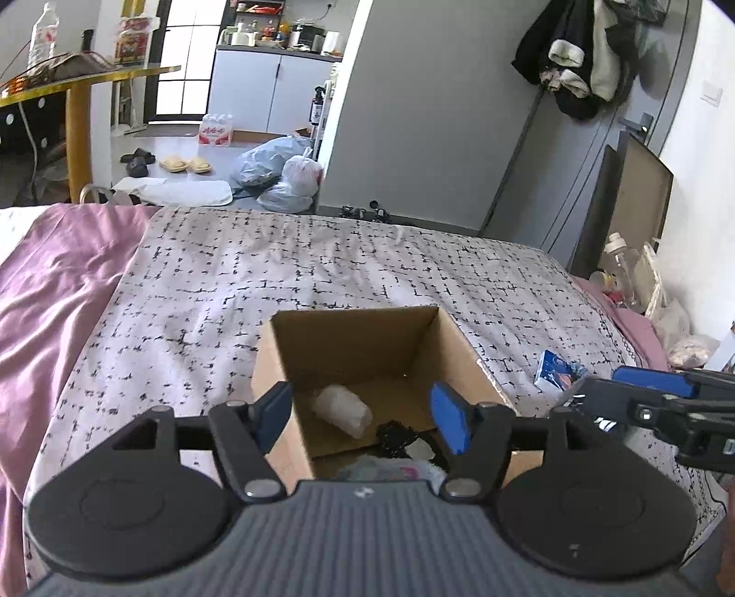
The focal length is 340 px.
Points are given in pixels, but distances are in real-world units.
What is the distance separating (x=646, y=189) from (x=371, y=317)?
1041mm

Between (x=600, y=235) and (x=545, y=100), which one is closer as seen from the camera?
(x=600, y=235)

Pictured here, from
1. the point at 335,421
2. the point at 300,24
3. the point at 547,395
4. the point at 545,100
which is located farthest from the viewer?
the point at 300,24

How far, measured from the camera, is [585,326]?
0.539 m

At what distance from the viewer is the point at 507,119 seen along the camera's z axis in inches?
54.73

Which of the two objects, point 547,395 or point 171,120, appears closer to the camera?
point 547,395

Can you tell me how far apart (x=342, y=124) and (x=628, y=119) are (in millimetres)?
1193

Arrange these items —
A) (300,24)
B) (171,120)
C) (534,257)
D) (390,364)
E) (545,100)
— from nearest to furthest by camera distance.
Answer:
1. (390,364)
2. (534,257)
3. (545,100)
4. (300,24)
5. (171,120)

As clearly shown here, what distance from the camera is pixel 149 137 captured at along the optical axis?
2.050 m

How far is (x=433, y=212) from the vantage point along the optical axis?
1.702m

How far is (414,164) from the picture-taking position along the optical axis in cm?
150.1

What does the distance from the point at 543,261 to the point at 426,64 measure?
3.443 ft

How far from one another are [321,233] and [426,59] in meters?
1.156

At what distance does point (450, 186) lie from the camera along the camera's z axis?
161.3cm

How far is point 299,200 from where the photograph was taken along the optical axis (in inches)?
59.26

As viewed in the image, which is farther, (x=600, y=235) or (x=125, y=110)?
(x=125, y=110)

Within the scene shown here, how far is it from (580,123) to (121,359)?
5.472 ft

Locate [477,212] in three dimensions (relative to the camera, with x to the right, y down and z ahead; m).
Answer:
(0.623, -0.518, 1.743)

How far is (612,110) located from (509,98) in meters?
0.535

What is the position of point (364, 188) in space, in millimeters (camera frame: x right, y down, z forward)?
(8, -559, 1544)

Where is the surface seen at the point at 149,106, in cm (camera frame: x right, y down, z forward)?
(-186.8, -176.1, 218.5)

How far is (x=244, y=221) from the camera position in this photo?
20.83 inches

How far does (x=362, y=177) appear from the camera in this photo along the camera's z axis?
59.12 inches
